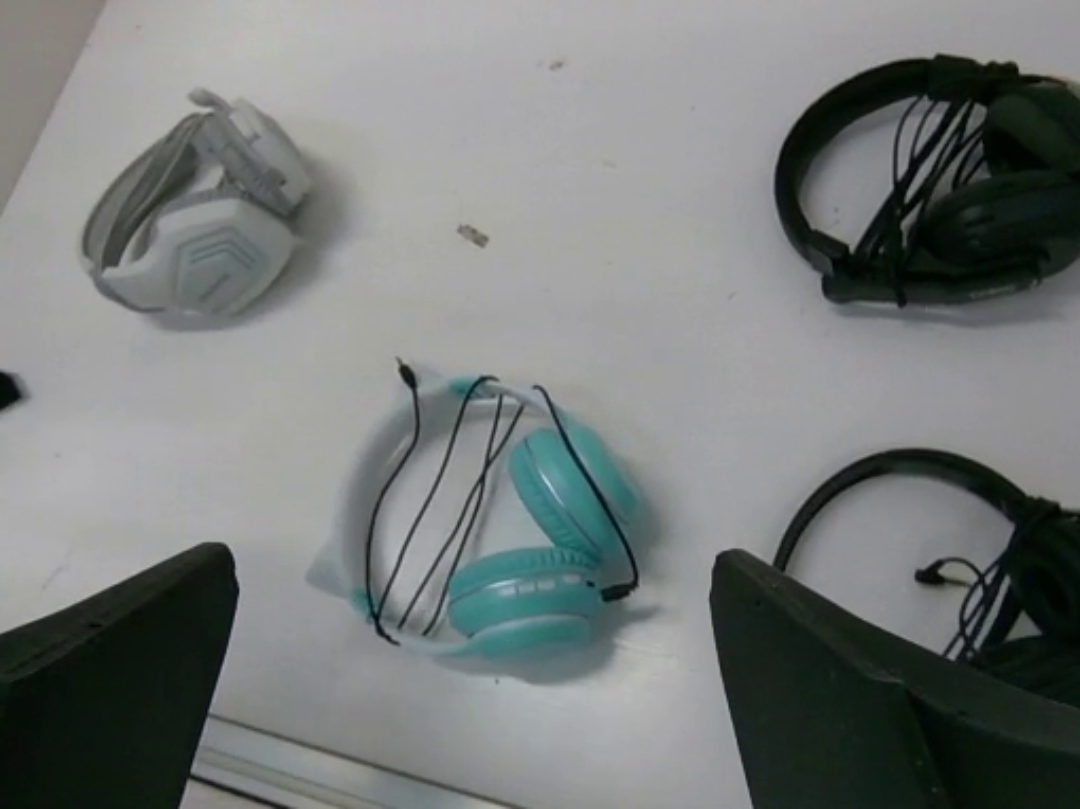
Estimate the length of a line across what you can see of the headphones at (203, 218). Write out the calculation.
True size: about 18.7 cm
Edges: (127, 306), (282, 129)
Size in pixels = sqrt((282 - 127)^2 + (306 - 129)^2) = 235 px
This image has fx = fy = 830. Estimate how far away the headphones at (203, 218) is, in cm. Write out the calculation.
Distance from the camera = focal length * true size / size in pixels = 830 * 18.7 / 235 = 66.0 cm
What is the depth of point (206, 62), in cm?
82.5
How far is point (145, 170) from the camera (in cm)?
73.3
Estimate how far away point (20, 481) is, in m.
0.700
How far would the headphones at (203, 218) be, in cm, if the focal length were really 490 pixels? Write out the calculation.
Distance from the camera = focal length * true size / size in pixels = 490 * 18.7 / 235 = 39.0 cm
